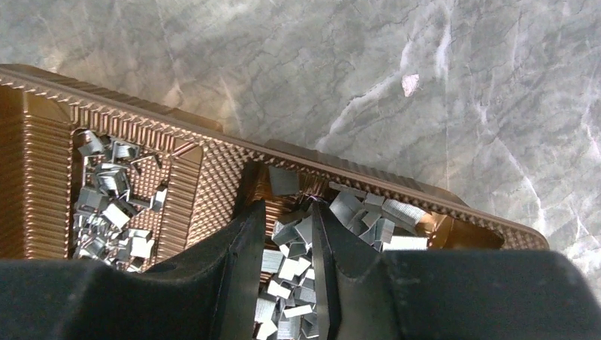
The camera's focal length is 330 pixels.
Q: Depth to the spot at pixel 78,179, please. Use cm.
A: Approximately 16.3 centimetres
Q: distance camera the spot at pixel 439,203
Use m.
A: Approximately 0.113 metres
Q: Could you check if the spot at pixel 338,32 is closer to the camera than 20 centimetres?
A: Yes
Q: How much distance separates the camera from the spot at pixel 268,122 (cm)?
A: Approximately 15.2 centimetres
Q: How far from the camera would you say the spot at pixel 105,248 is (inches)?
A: Approximately 7.0 inches
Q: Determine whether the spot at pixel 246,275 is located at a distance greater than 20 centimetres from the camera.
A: No
